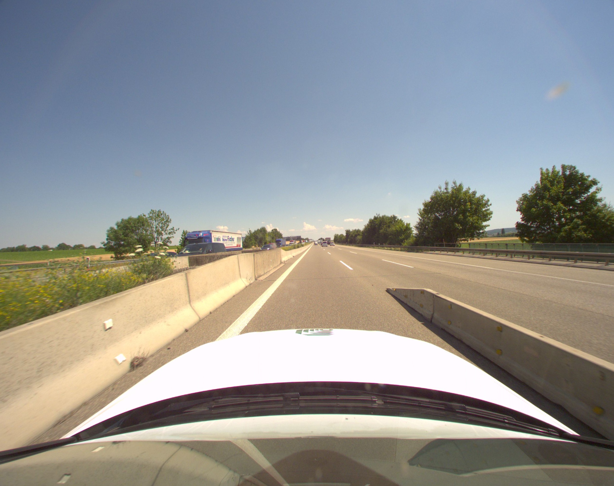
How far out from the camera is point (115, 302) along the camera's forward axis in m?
2.88

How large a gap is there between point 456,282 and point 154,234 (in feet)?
140

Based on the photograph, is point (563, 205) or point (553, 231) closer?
point (563, 205)

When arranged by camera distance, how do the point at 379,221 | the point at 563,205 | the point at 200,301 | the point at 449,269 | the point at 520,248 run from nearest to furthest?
the point at 200,301
the point at 449,269
the point at 520,248
the point at 563,205
the point at 379,221

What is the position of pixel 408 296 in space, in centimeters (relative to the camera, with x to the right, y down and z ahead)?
(233, 129, 550)

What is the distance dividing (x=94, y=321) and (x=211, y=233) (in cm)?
3182

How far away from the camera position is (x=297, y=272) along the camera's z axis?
12054mm

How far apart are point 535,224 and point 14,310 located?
115 ft

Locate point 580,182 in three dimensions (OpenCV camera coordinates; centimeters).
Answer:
(2595, -560, 2214)

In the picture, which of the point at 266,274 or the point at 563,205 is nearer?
the point at 266,274

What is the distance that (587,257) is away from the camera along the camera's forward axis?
11.7 metres

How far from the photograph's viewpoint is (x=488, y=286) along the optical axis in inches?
302

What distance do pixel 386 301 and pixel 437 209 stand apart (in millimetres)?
30687

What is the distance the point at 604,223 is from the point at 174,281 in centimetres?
3235

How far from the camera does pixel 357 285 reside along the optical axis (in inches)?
320

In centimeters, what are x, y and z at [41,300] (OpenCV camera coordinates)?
(-307, 66, 262)

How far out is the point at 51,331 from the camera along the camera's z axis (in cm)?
215

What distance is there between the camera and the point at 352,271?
1218 centimetres

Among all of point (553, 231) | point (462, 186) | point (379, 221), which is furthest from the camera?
point (379, 221)

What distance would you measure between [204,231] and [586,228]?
41.6 m

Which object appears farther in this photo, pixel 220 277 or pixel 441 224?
pixel 441 224

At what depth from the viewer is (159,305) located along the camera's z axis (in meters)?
3.69

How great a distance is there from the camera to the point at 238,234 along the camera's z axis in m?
43.3
